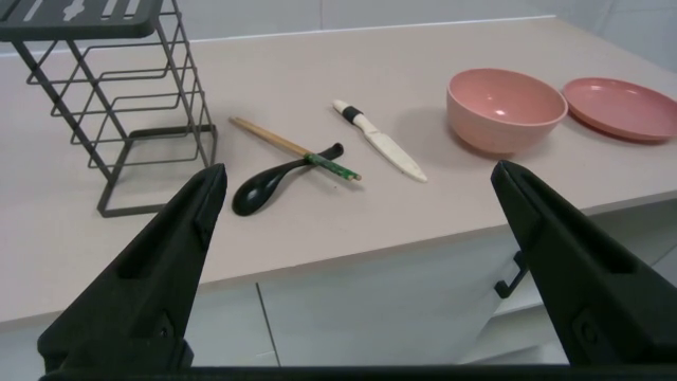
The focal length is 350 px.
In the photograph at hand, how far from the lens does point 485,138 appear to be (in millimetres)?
426

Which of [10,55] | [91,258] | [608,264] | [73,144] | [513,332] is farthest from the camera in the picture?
[513,332]

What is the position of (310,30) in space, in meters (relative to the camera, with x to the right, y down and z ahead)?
(-0.066, -0.367, 0.773)

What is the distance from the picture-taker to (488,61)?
68.9cm

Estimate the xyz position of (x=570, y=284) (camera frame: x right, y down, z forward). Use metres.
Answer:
(0.057, 0.022, 0.085)

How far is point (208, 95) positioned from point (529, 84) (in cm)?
48.8

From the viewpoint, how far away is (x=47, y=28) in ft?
0.82

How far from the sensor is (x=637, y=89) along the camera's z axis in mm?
578

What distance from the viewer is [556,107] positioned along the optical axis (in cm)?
44.5

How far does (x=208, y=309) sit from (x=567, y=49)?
0.86 m

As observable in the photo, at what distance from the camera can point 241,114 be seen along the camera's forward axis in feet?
1.72

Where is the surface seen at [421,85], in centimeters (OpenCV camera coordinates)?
(14.3, -19.0, 60.4)

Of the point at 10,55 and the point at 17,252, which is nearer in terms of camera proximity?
the point at 17,252

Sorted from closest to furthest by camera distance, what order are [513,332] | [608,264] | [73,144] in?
1. [608,264]
2. [73,144]
3. [513,332]

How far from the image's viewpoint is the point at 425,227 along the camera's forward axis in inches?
14.59

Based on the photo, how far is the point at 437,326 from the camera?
595 millimetres

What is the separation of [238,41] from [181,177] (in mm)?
437

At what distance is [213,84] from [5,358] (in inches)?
17.73

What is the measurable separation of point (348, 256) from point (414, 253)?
8.6cm

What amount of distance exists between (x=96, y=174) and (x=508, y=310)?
0.74 meters

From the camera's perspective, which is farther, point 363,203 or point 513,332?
point 513,332

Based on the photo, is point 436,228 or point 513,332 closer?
point 436,228

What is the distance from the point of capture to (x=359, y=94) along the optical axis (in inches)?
22.74
